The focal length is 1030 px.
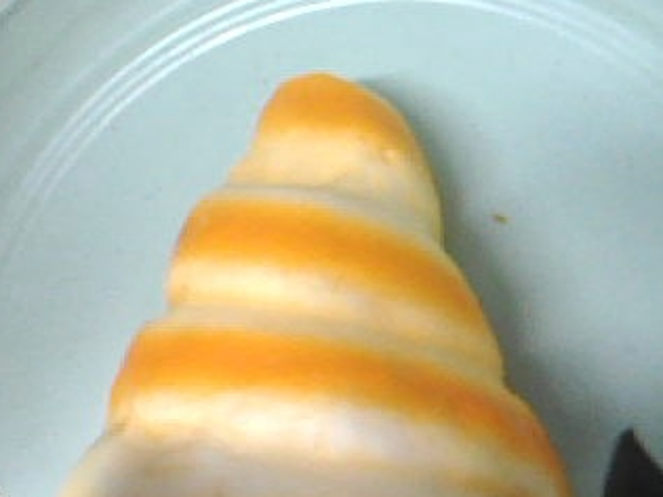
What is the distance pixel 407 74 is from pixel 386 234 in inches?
2.00

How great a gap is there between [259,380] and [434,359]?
0.025 metres

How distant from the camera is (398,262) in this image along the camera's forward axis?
0.521 feet

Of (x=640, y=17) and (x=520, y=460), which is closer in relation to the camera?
(x=520, y=460)

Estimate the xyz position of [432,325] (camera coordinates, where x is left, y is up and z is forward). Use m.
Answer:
(-0.015, -0.011, 0.153)

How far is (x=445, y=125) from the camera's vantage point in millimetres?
197

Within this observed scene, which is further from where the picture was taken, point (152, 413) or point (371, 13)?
point (371, 13)

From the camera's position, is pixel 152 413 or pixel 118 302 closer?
pixel 152 413

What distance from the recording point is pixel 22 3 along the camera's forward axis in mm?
208

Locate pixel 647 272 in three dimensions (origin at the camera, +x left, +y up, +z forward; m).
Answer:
(-0.053, -0.004, 0.179)

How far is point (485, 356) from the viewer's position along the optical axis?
0.515 feet

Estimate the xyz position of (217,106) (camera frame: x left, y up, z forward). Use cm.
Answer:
(2.3, 2.9, 21.2)

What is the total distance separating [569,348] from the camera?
181 mm

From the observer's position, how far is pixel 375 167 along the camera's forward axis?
0.564 feet

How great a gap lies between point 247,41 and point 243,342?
84mm

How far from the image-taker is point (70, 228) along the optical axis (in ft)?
0.701

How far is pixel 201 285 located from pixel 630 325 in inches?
2.90

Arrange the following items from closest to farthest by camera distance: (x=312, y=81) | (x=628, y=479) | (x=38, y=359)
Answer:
(x=628, y=479)
(x=312, y=81)
(x=38, y=359)

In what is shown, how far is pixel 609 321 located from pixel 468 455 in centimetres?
5.3

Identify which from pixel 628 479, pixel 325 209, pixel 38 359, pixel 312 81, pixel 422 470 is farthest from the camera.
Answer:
pixel 38 359

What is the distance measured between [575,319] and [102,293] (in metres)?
0.094

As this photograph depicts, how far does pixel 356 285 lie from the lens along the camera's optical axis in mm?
154

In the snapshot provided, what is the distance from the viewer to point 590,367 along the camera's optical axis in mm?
179
